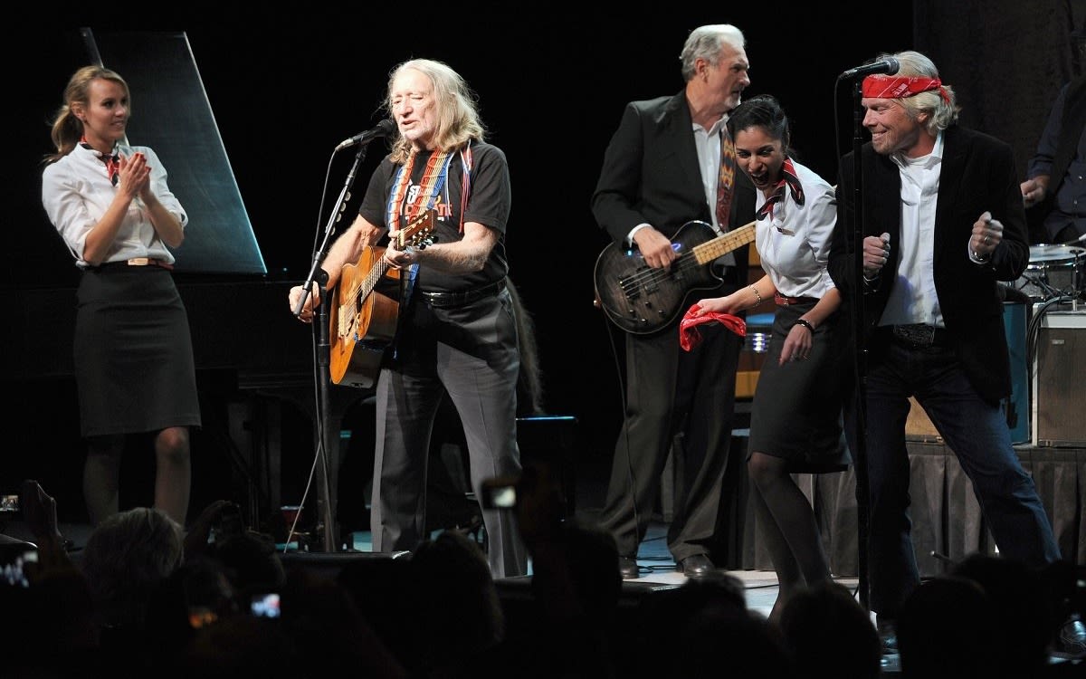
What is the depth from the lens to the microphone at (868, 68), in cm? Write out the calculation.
Edge pixels: (839, 75), (899, 68)
Real size parallel to the image plane ≈ 17.5 cm
Size in pixels = √((899 − 839)² + (75 − 68)²) = 60 px
Focal length ≈ 2930 px
Distance from the camera = focal length × real size ÷ size in pixels = 2930 × 17.5 ÷ 60 = 854.6 cm
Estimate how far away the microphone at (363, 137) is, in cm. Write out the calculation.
Edge pixels: (336, 147), (395, 125)
Real size parallel to the image plane ≈ 23.1 cm
Size in pixels = √((395 − 336)² + (147 − 125)²) = 63 px
Distance from the camera = focal length × real size ÷ size in pixels = 2930 × 23.1 ÷ 63 = 1074.3 cm
